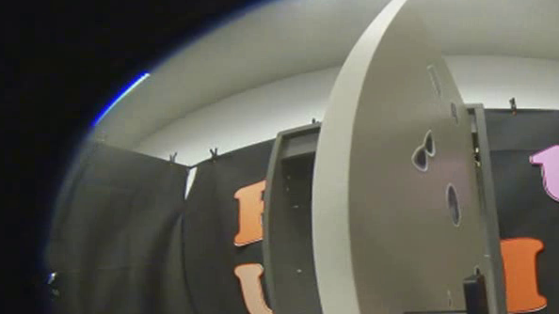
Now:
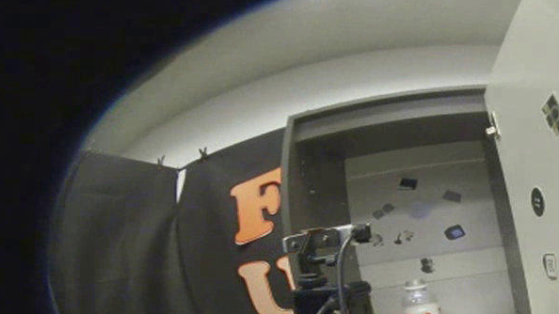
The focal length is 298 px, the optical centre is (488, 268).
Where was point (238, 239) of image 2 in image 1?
[237, 240]
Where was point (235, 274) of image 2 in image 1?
[232, 274]
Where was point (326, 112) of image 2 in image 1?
[312, 129]
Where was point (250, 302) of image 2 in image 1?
[243, 301]
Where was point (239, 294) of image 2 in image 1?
[233, 293]
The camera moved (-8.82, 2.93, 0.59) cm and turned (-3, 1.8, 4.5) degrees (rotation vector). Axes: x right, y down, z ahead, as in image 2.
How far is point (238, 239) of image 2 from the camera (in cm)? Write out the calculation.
Same point in image 1: (237, 240)
Lens distortion: too large to triangulate
Depth by eye ≈ 81.5 cm
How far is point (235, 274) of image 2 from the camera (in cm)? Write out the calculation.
Same point in image 1: (232, 274)
Lens distortion: too large to triangulate
Depth by eye ≈ 81.5 cm
